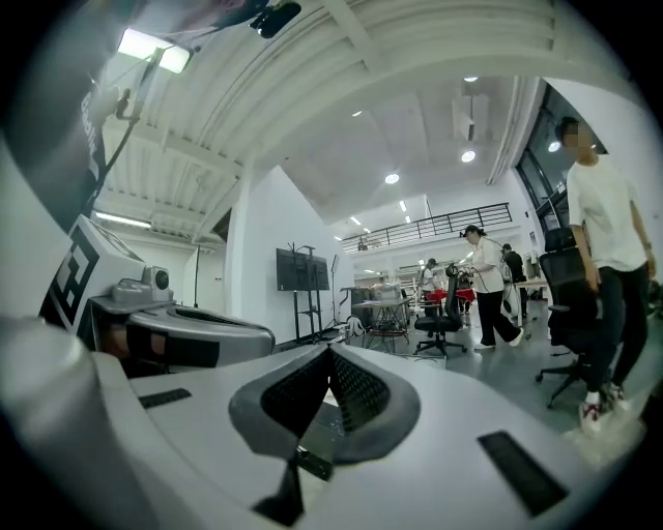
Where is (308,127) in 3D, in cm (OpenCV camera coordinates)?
(-20.3, -128.8, 112.8)

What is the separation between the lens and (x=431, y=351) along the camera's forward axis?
1797 millimetres

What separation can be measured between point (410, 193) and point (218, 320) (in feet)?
23.826

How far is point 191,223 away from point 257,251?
2.458 meters

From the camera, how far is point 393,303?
172.1 cm

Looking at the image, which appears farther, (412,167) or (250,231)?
(412,167)

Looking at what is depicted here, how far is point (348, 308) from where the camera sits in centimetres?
362.9

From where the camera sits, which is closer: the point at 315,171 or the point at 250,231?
the point at 250,231

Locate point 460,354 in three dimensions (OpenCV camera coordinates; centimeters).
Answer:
(162.8, 106.8, 148.5)

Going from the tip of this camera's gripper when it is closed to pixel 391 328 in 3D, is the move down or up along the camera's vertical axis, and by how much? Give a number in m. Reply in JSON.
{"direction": "down", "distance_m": 1.128}

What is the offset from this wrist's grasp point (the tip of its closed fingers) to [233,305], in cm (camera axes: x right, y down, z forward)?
(-85.4, 27.1, 114.0)

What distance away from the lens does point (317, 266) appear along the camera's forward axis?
2987mm

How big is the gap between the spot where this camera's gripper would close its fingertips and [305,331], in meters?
2.946

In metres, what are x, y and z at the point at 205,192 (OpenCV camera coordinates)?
(-2.011, -1.251, 1.978)

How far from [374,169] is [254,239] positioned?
5703 millimetres

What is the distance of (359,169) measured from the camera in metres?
5.200

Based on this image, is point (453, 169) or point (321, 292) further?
point (453, 169)

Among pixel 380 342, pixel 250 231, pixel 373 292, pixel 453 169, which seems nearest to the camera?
pixel 250 231

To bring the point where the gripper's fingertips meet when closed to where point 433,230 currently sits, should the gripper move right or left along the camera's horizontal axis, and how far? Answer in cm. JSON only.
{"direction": "right", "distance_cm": 396.7}

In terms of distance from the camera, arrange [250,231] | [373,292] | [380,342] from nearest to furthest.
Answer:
[250,231], [380,342], [373,292]

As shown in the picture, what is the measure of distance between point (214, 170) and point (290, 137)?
1030mm

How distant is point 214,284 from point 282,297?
110.08 inches

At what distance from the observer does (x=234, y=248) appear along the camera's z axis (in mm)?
1322

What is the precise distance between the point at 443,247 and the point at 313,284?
16.533ft

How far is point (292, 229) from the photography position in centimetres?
301.5

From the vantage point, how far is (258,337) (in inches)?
4.17

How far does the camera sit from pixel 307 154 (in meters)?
4.470
